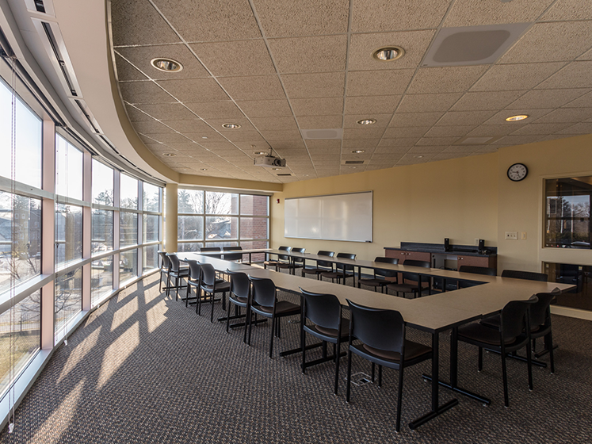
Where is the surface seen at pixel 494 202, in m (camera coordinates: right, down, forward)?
(4.16, -0.41, 6.48)

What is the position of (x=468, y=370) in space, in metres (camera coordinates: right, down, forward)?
(1.77, 1.52, 3.18)

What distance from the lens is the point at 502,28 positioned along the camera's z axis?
92.7 inches

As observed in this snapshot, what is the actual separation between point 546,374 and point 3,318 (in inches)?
196

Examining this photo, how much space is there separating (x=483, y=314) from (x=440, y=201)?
529 cm

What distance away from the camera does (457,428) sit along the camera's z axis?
89.5 inches

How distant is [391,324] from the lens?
2327mm

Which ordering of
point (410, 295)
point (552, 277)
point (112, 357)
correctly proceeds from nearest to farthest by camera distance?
point (112, 357) → point (552, 277) → point (410, 295)

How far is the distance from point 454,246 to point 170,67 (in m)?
6.65

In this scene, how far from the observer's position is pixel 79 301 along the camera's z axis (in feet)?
16.4

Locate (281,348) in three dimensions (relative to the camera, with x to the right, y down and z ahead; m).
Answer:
(-0.17, 1.53, 3.75)

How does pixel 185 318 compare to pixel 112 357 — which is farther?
pixel 185 318

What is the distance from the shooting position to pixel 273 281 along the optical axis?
3.93 meters

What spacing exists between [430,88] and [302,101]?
145 centimetres

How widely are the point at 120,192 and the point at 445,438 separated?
6.99 m

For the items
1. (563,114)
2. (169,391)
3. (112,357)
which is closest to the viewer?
(169,391)

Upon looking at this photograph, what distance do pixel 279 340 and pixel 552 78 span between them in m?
4.18

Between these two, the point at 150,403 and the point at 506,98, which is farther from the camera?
the point at 506,98

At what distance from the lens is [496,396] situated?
2.69m

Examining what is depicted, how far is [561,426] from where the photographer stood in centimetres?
230

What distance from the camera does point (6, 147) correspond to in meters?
2.46

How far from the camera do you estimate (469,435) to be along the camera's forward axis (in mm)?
2192

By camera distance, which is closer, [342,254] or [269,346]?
[269,346]
